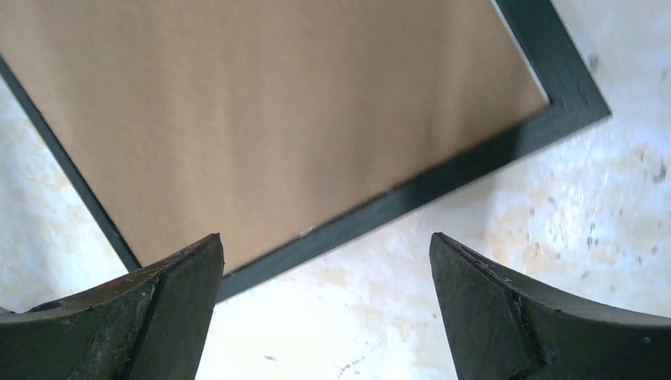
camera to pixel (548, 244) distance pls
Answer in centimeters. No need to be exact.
About 17 cm
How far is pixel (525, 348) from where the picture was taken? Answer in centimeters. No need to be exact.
About 8 cm
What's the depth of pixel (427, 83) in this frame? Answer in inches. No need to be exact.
About 7 in
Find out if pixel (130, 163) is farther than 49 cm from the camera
No
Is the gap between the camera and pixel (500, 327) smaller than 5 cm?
No
